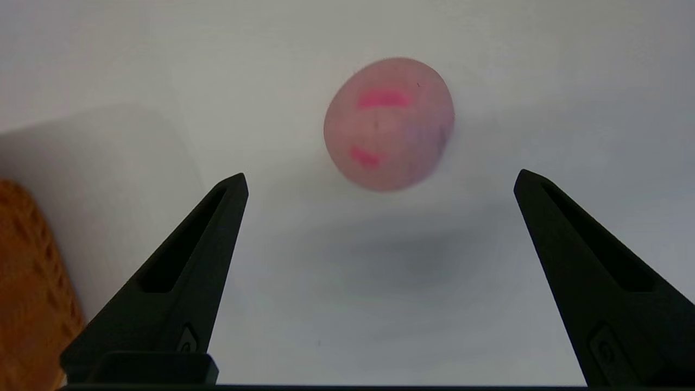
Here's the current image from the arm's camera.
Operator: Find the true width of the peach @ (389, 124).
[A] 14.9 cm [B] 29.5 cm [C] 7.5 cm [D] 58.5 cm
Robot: C
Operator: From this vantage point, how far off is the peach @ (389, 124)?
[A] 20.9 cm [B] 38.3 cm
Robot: A
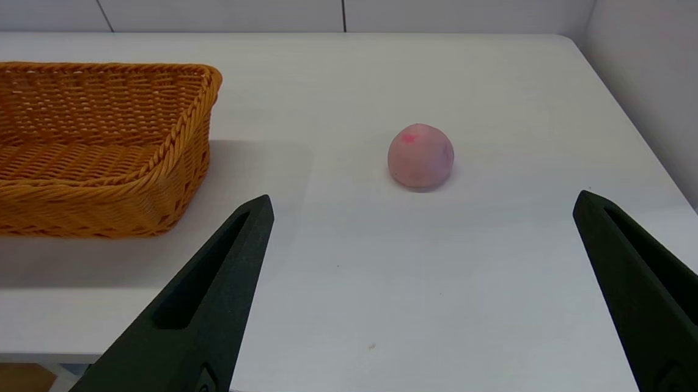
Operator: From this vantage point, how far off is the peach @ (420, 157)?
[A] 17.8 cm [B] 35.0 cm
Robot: B
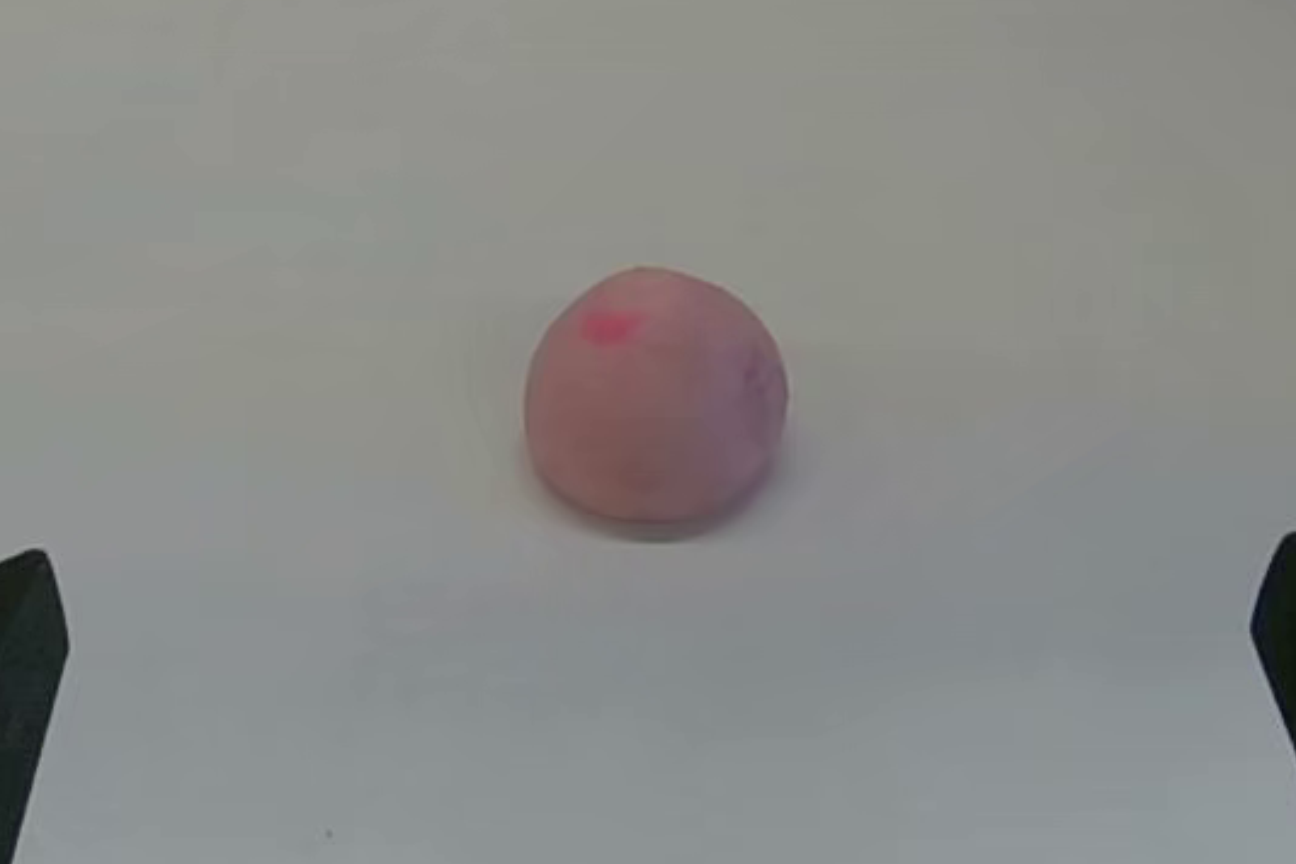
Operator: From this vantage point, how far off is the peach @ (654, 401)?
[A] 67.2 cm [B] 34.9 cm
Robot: B
